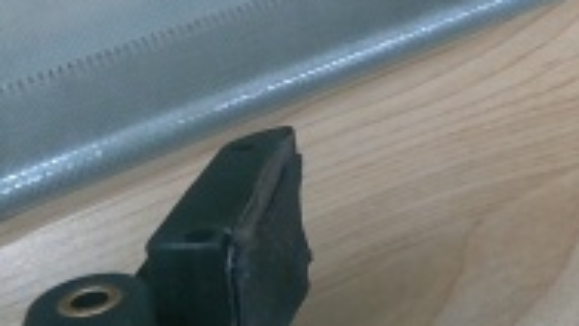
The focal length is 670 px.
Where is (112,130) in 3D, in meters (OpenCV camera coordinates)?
(-0.038, -0.007, 0.161)

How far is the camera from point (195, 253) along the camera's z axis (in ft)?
0.26

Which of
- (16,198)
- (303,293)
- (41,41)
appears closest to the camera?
(303,293)

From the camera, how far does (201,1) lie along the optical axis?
0.588ft

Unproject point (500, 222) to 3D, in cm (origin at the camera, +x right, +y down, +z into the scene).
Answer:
(5.3, 1.5, 16.0)

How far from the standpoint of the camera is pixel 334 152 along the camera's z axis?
0.17 metres

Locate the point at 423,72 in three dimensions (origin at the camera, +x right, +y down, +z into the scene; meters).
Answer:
(0.036, -0.024, 0.176)

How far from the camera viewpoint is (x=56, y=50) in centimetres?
17.2

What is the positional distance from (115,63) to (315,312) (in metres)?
0.08

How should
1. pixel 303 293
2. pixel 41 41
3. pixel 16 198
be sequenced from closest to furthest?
1. pixel 303 293
2. pixel 16 198
3. pixel 41 41

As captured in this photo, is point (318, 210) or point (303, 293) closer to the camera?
point (303, 293)

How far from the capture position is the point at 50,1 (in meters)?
0.18

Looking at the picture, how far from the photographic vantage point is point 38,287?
6.06 inches

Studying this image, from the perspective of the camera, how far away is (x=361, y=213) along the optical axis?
0.527 feet

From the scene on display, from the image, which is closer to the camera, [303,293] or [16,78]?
[303,293]

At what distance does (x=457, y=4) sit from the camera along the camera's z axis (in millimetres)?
177

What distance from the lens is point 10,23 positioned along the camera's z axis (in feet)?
0.57

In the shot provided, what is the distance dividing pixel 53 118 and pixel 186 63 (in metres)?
0.03

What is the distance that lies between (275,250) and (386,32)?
96mm

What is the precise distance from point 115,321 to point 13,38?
0.12 meters

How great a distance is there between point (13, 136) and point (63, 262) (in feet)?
0.10
